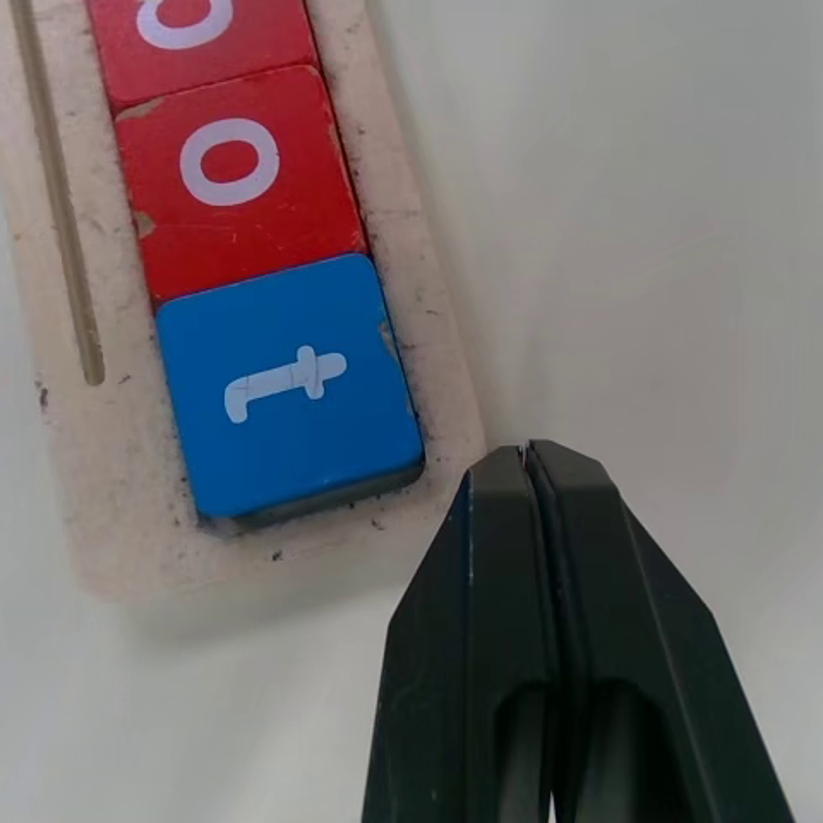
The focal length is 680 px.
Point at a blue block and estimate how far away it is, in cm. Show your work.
Location: (292, 407)
Edges: (176, 417), (400, 365)
Size in the image = √((400 - 176)² + (417 - 365)²) = 230 px
Real size ≈ 3.2 cm
Distance = focal length × real size / size in the image = 680 × 3.2 / 230 = 9.5 cm
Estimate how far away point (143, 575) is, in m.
0.094
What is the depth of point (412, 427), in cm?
9.5
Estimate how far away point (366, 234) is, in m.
0.103
